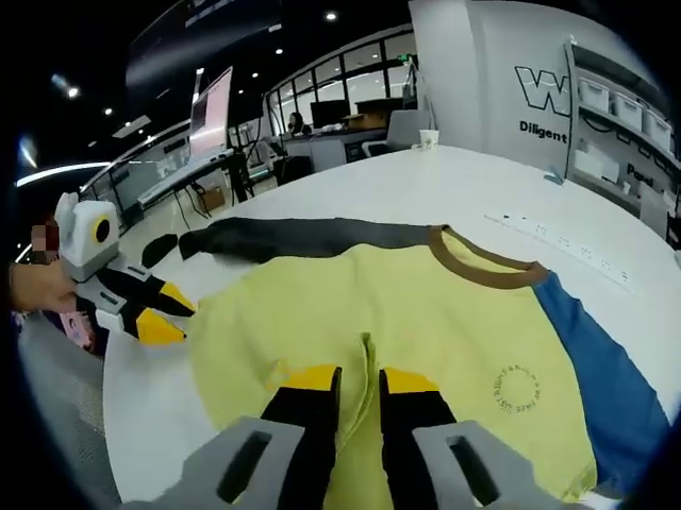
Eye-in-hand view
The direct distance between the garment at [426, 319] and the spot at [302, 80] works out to 6009 millimeters.
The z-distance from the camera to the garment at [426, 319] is 159 millimeters.
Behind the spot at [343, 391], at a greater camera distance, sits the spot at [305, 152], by 2218 millimeters.
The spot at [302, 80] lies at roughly 3924 millimeters from the camera.
